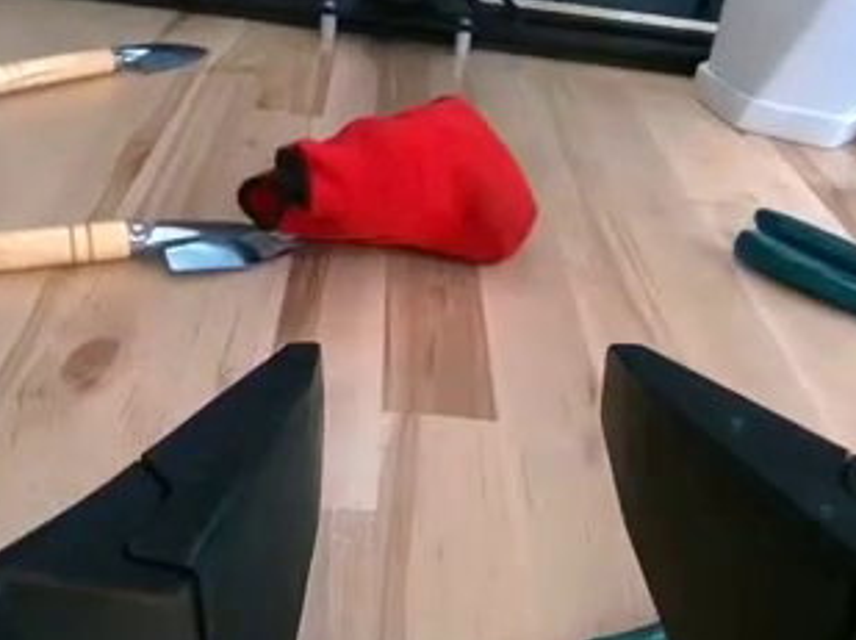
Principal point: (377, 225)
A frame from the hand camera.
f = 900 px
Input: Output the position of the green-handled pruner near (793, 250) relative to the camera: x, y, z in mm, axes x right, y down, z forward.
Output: [203, 15, 455]
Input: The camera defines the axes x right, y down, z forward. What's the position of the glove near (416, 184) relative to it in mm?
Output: [10, -16, 406]
